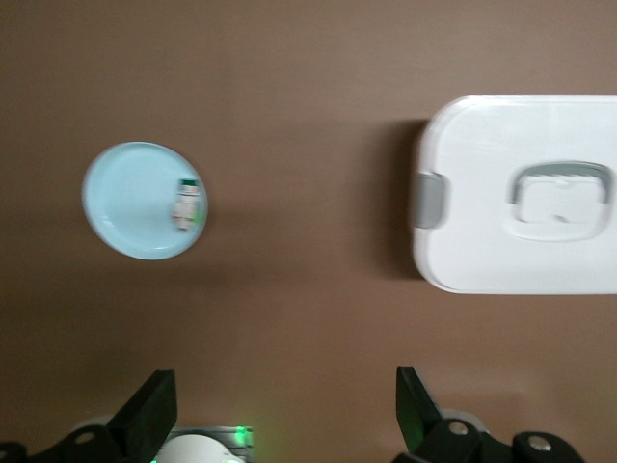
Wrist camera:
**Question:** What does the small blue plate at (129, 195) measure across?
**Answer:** 19.1 centimetres

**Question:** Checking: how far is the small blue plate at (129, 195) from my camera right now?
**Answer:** 58.7 centimetres

